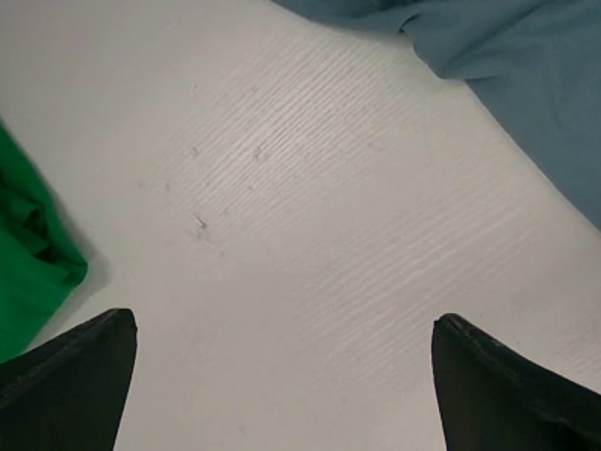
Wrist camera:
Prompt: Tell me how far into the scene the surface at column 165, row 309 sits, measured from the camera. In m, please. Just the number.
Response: 0.403

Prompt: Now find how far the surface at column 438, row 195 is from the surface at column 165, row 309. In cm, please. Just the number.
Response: 19.6

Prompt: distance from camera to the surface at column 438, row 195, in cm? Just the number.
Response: 34.6

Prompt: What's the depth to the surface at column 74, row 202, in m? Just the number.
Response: 0.410

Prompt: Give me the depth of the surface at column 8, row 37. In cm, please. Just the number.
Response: 40.6

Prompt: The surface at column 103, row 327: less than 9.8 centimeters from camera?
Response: No

